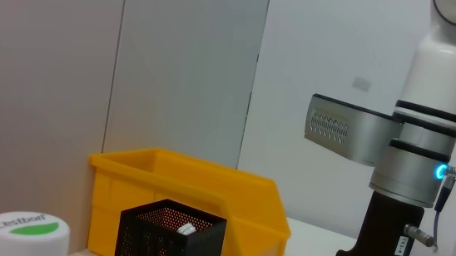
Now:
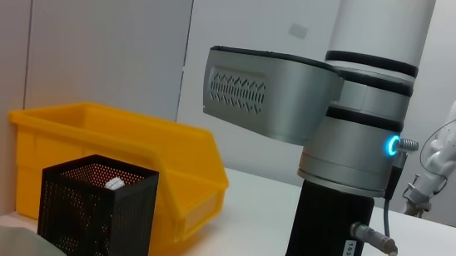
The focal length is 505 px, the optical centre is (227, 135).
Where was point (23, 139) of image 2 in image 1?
[100, 181]
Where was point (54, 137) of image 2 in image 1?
[129, 181]
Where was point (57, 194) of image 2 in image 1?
[133, 235]
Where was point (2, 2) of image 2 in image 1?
[91, 56]
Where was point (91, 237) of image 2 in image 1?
out of view
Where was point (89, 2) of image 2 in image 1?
[165, 56]
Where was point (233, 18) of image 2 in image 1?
[297, 70]
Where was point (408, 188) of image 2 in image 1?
out of view
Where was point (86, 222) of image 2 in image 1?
out of view
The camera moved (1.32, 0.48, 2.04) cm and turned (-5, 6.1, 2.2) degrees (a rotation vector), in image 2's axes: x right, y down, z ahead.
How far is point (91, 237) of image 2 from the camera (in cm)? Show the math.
Match in image 1: out of view, so can't triangulate
Depth ≈ 41.0 cm
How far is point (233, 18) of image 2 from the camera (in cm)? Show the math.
Match in image 1: (297, 70)
Lens distortion: small
Corrected for the turn = (297, 70) rotated by (5, -6.1, -2.2) degrees = (240, 24)
Disparity in x = 240 - 233 = 7 px, too small to triangulate
Depth ≈ 90.8 cm
